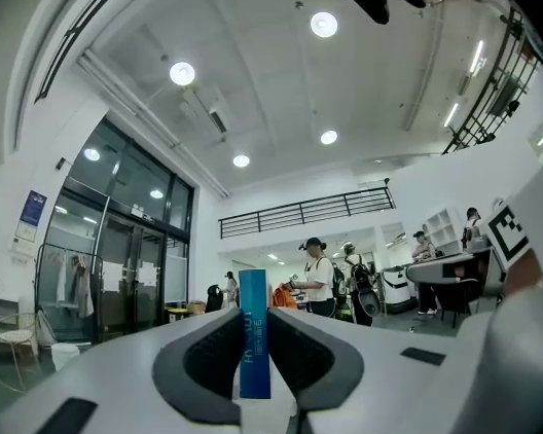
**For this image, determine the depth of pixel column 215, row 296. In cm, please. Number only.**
188

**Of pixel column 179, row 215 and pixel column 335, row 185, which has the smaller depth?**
pixel column 179, row 215

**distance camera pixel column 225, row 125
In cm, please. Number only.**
333

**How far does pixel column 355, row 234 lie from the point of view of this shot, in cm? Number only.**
465

